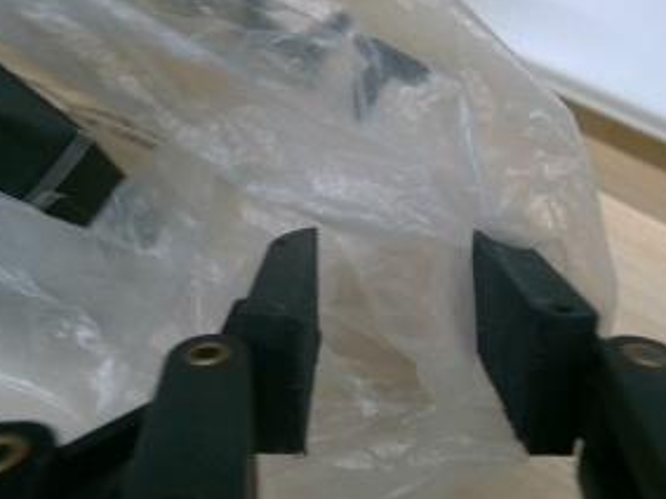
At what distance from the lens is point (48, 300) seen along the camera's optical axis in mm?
135

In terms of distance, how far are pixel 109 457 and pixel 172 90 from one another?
0.122 m

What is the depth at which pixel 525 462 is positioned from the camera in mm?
116

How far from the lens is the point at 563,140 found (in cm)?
12.3

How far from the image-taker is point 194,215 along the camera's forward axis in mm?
142

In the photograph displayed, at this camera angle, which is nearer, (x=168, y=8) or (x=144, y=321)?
(x=144, y=321)

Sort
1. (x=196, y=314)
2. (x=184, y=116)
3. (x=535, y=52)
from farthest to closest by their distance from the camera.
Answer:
(x=535, y=52) > (x=184, y=116) > (x=196, y=314)

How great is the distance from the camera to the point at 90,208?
0.145 m

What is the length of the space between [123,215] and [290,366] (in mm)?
92

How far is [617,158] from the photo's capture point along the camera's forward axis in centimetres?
16.2

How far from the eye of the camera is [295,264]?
0.091 metres

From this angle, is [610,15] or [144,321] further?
[610,15]

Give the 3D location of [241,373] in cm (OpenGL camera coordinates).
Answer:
(-1.2, -1.6, -6.7)

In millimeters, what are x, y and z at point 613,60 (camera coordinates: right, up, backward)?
(99, 67, -175)

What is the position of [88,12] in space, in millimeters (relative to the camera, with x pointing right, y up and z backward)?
(-79, 76, -165)

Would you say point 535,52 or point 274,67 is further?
point 535,52

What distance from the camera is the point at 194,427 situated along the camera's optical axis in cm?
5.8

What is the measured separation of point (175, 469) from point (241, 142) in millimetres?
110

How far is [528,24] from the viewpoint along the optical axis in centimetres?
18.3

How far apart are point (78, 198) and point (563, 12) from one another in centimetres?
17.7

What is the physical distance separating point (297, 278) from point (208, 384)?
1.07 inches

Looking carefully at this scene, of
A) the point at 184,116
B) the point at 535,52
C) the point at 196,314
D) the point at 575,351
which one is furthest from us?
the point at 535,52
